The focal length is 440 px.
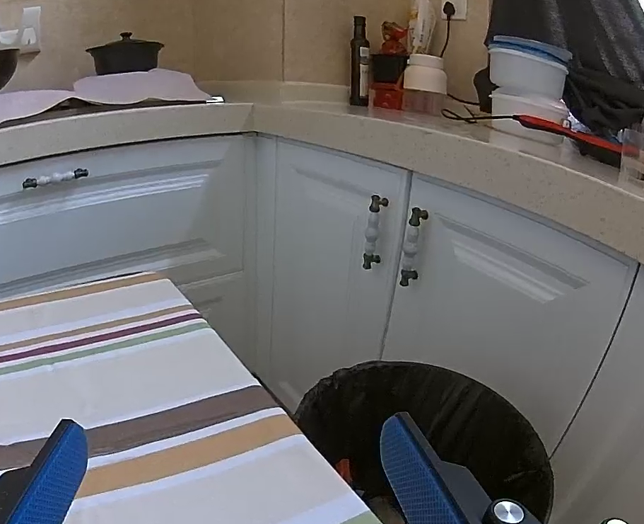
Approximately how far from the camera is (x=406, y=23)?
1104 mm

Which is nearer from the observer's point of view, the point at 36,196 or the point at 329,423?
the point at 329,423

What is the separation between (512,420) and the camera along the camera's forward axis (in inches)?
16.76

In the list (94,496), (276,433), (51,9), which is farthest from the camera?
(51,9)

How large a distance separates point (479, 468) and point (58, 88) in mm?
1309

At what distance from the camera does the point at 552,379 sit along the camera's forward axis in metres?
0.482

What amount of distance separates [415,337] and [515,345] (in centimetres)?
17.8

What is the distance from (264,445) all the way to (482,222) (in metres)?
0.403

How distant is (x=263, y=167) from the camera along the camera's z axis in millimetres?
883

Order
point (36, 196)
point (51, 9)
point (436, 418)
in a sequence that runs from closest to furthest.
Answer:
point (436, 418), point (36, 196), point (51, 9)

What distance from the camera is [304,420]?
39.7 cm

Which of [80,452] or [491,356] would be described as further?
[491,356]

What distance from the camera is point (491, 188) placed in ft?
1.587

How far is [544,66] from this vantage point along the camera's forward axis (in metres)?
0.722

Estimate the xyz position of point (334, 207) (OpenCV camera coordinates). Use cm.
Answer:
(2.3, -9.3, 74.7)

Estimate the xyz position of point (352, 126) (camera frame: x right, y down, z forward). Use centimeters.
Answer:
(5.2, -20.5, 64.0)

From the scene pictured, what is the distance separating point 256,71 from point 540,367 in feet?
2.970

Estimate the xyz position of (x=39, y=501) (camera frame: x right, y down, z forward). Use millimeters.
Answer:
(-58, 50, 66)

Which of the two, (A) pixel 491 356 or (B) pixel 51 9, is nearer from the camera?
(A) pixel 491 356

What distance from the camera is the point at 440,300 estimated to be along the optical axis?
61.0cm

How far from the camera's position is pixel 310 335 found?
0.880 metres

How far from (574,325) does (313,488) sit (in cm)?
38.0

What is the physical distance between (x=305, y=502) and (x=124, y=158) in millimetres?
680
